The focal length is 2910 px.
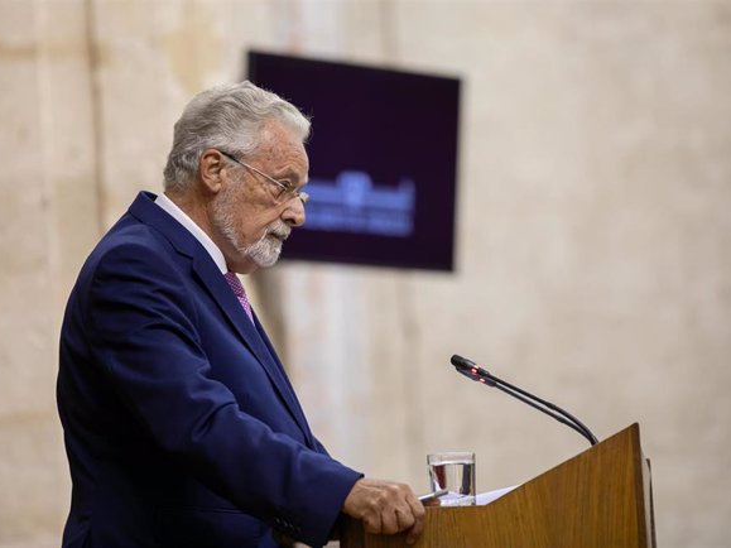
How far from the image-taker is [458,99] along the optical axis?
1502 centimetres

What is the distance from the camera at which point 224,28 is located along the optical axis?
13492 mm

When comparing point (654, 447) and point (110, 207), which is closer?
point (110, 207)

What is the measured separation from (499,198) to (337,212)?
4733 millimetres

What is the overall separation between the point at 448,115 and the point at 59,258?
4249mm

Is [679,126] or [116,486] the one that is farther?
[679,126]

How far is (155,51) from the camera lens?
39.1ft

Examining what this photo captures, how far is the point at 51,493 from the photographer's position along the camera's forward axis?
427 inches

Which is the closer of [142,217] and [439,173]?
[142,217]

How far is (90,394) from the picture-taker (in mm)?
6238

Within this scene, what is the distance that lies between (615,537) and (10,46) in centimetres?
598

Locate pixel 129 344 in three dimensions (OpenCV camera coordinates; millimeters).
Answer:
(-482, 143, 5945)

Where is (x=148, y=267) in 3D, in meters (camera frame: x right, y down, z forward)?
(-0.46, -0.01, 6.18)

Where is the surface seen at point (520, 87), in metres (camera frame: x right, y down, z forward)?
(1.01, -1.21, 18.87)

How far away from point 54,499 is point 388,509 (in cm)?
539

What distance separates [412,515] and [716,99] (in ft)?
47.7

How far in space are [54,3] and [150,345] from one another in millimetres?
5786

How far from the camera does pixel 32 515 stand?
10.8 meters

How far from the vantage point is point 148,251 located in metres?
6.24

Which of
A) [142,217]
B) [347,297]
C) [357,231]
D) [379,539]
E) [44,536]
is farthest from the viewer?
[347,297]

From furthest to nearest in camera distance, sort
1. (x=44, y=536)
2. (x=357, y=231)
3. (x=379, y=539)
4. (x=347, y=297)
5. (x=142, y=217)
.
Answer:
(x=347, y=297) > (x=357, y=231) > (x=44, y=536) > (x=142, y=217) > (x=379, y=539)

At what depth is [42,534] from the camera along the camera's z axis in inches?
426

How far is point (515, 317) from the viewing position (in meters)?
18.5
